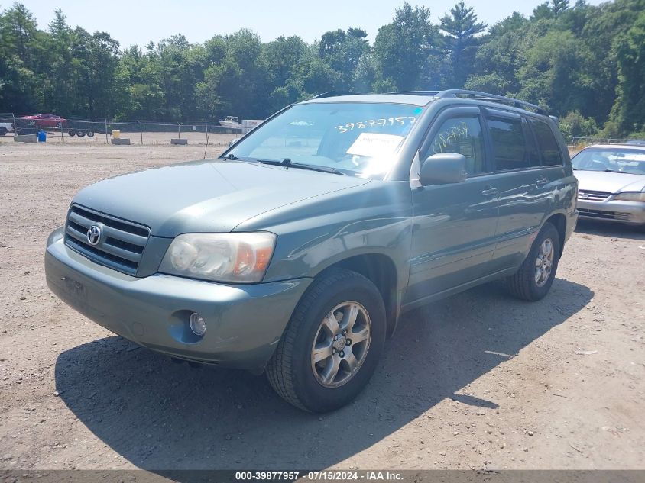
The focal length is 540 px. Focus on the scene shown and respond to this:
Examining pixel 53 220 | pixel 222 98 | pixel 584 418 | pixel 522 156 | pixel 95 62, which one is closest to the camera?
pixel 584 418

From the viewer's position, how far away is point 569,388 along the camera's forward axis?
12.6ft

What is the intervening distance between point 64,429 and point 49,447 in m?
0.17

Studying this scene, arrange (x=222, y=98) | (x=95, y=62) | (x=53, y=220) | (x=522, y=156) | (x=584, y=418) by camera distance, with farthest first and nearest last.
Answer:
1. (x=222, y=98)
2. (x=95, y=62)
3. (x=53, y=220)
4. (x=522, y=156)
5. (x=584, y=418)

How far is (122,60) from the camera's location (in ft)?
222

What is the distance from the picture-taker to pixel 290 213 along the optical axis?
9.79ft

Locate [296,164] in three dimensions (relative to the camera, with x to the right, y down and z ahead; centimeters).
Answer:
(-19, -57, 397)

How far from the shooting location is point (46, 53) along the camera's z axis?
5571cm

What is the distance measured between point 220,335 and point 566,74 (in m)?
78.5

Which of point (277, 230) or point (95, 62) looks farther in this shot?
point (95, 62)

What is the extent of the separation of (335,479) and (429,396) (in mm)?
1118

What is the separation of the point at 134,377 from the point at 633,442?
318 cm

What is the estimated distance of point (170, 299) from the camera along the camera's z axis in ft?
8.89

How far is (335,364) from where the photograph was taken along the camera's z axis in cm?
325

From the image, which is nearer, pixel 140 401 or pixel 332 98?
pixel 140 401

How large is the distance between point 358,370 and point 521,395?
3.98 feet

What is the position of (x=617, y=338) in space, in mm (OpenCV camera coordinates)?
(2659, 876, 4854)

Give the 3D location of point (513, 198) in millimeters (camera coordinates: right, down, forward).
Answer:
(1704, -381, 4788)

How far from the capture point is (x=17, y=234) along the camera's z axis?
7.32 m

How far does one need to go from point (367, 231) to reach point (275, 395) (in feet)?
4.08

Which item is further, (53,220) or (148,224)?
(53,220)

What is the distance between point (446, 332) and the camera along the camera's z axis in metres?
4.75

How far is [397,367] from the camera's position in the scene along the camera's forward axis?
4.04 m
